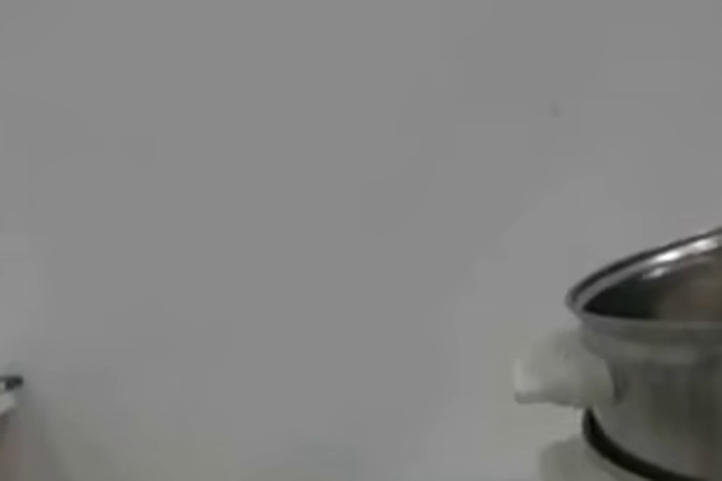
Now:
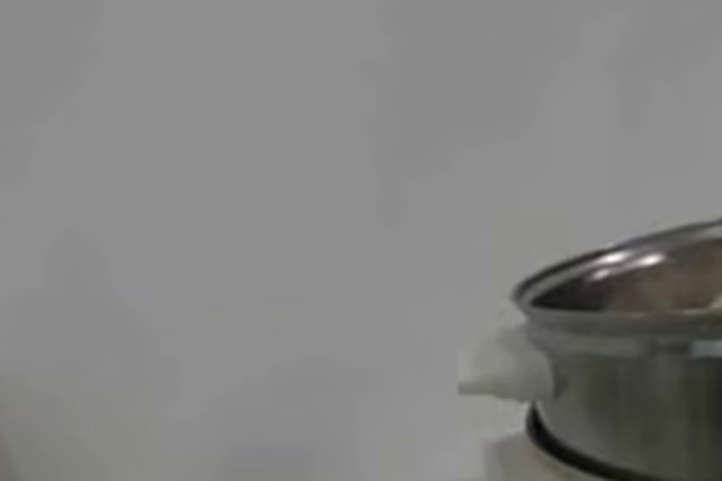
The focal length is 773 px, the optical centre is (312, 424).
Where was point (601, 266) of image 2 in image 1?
[657, 264]
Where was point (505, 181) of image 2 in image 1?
[549, 178]
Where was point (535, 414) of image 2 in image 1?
[592, 419]
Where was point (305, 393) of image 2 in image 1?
[352, 395]
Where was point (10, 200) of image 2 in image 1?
[59, 214]
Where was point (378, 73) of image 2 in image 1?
[419, 75]
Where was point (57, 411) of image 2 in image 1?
[108, 419]
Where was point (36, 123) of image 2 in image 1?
[82, 137]
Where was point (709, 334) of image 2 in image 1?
out of view
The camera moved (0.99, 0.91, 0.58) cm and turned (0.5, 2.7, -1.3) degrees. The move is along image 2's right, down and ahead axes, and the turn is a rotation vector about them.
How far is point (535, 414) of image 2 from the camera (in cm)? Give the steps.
Match in image 1: (592, 419)
Lens distortion: small
Without the rotation = (592, 419) rotated by (-0.5, -2.7, 1.3) degrees = (551, 432)
Parallax in y = 432 - 414 = 18 px
Pixels from centre = 432 - 424 = 8 px
Depth = (focal length * move down - pixels from centre * move ahead) / parallax = (773 * 0.91 - 8 * 0.58) / 18 = (703.43 - 4.64) / 18 = 698.79 / 18 = 38.8 cm
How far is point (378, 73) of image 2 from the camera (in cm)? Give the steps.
Match in image 1: (419, 75)
Lens distortion: small
Without the rotation = (419, 75) rotated by (-0.5, -2.7, 1.3) degrees = (389, 87)
Parallax in y = 87 - 73 = 14 px
Pixels from centre = 87 - 424 = -337 px
Depth = (focal length * move down - pixels from centre * move ahead) / parallax = (773 * 0.91 - (-337) * 0.58) / 14 = (703.43 - (-195.46)) / 14 = 898.89 / 14 = 64.2 cm
